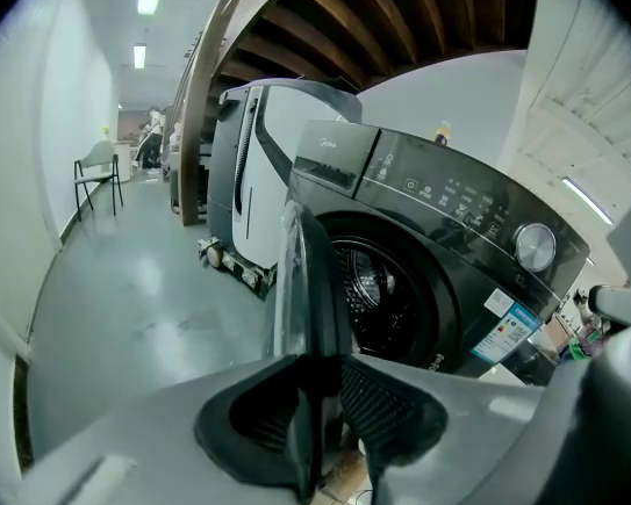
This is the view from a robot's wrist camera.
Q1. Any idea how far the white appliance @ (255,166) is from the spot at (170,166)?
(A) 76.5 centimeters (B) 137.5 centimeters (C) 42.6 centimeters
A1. B

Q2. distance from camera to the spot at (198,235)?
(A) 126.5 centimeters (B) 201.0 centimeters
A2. A

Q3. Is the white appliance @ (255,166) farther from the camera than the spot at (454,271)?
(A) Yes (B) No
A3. A

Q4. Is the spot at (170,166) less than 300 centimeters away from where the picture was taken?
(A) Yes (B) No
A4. A

